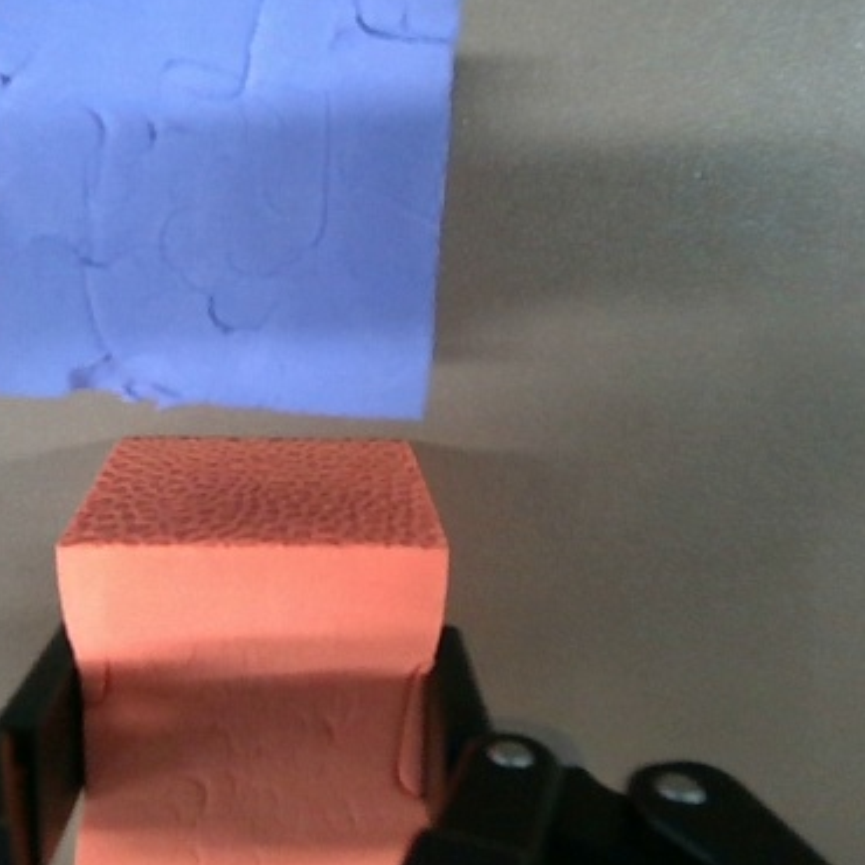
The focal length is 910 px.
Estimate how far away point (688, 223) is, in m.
0.181
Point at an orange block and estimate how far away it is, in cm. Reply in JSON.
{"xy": [253, 585], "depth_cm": 13.2}
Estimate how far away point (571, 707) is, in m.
0.203
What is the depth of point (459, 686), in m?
0.136
